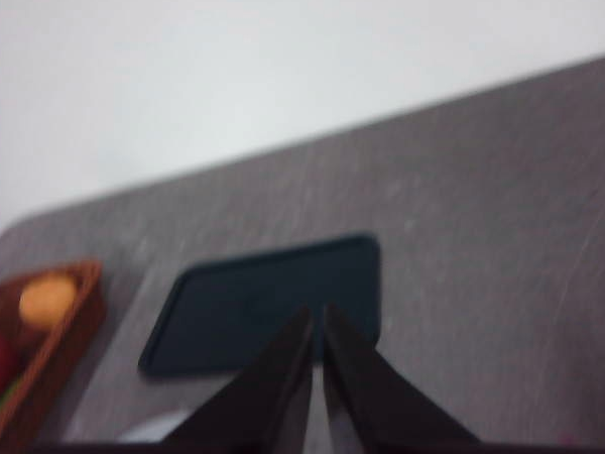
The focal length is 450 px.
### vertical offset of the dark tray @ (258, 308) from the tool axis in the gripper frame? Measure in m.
You'd move 0.207 metres down.

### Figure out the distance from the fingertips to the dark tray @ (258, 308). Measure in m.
It's 0.387 metres.

